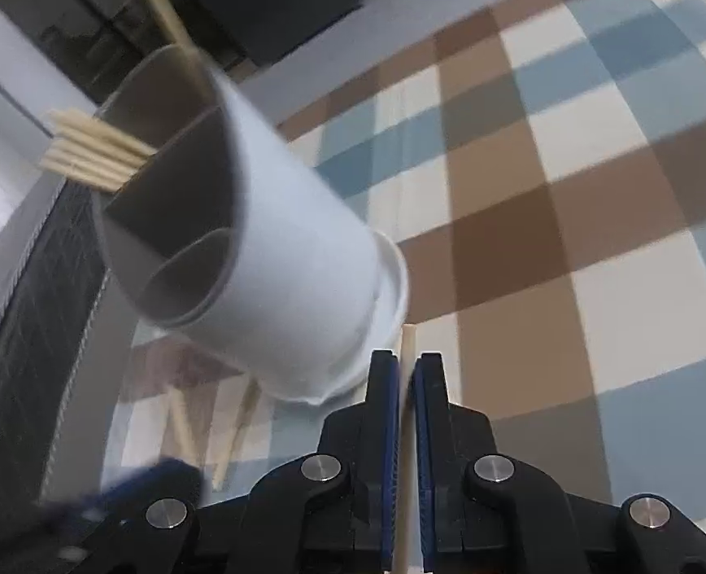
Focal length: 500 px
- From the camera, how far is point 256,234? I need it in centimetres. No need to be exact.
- around 20 cm
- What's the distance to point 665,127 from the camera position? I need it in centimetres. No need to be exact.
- around 23 cm
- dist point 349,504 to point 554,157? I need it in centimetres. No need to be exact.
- around 25 cm
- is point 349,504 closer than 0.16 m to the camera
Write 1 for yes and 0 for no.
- 1
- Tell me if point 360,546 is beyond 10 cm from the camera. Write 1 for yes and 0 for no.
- 0
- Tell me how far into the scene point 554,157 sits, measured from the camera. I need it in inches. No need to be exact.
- around 11 in
